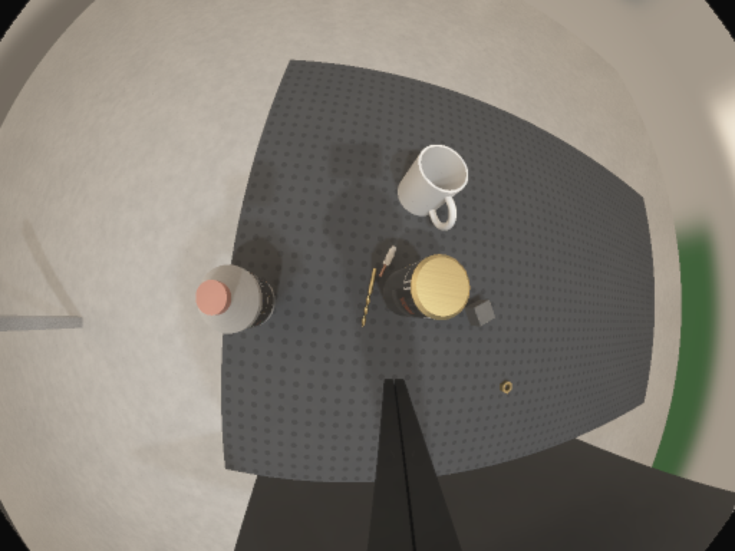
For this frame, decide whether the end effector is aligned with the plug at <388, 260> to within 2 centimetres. no
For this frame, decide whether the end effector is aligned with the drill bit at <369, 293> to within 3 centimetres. no
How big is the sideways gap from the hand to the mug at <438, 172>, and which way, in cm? The side offset from the fingertips to the mug at <438, 172> works out to 9.3 centimetres to the right.
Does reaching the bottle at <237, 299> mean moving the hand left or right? The lateral correction needed for the bottle at <237, 299> is to the left.
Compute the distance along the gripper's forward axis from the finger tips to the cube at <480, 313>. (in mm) Only counting the approach direction, the cube at <480, 313> is forward of the fingertip plane by 250 millimetres.
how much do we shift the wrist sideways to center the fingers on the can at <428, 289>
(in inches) To be in line with the can at <428, 289>, the fingertips should slide 1.9 inches to the right.
